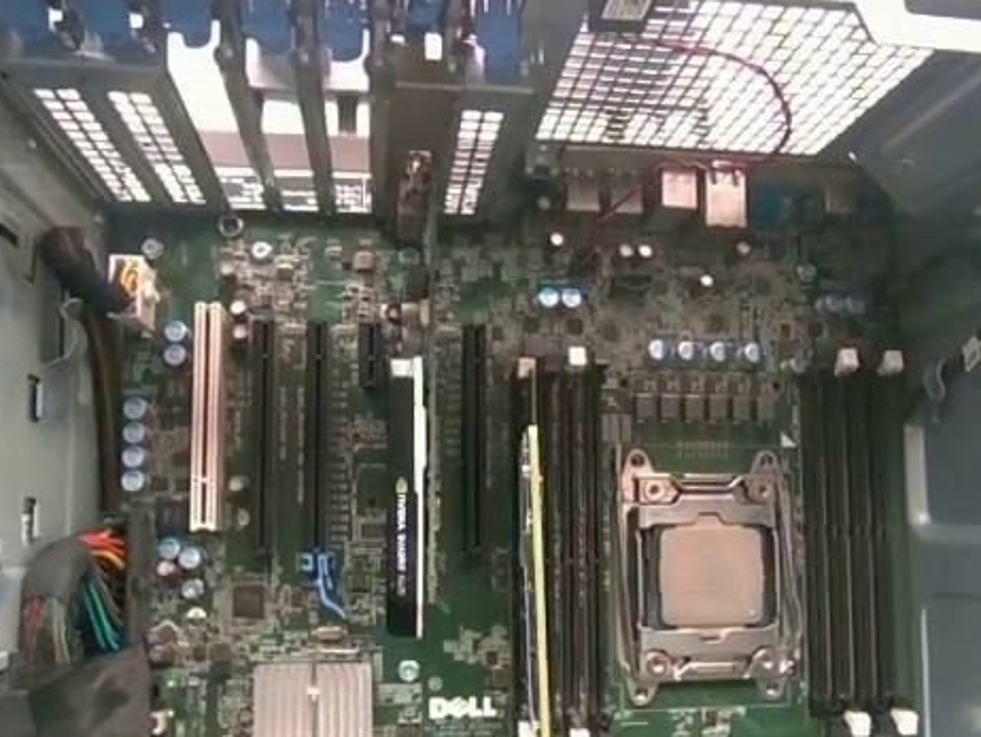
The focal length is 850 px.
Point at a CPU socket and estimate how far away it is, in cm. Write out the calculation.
Pixel: (703, 576)
Opposite edges: (708, 474), (708, 680)
Apparent size = 680 - 474 = 206 px
Actual size ≈ 8.3 cm
Distance = focal length × actual size / apparent size = 850 × 8.3 / 206 = 34.2 cm
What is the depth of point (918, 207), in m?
0.31
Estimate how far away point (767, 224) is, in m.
0.36
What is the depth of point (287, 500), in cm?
32.7
